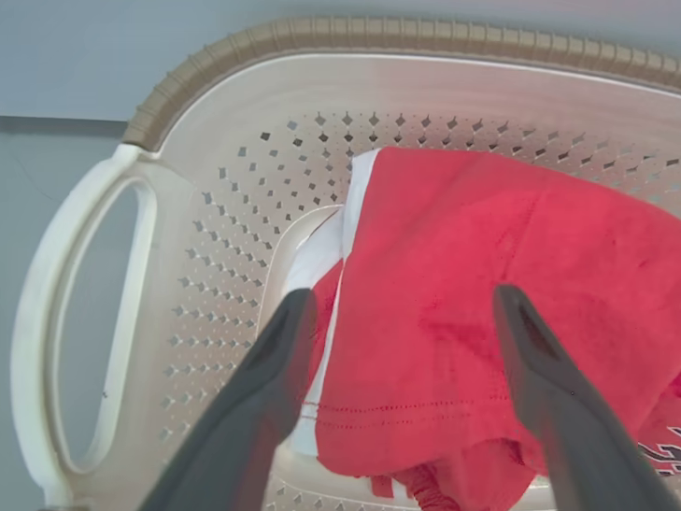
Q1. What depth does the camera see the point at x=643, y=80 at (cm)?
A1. approximately 14.7cm

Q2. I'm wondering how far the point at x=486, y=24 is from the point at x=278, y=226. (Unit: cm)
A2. approximately 13.6cm

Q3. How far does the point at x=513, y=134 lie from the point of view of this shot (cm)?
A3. approximately 18.9cm

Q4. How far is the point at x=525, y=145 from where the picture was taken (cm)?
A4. approximately 19.2cm

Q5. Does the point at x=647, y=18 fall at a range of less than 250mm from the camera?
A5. yes

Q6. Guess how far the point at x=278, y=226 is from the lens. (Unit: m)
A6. approximately 0.239m

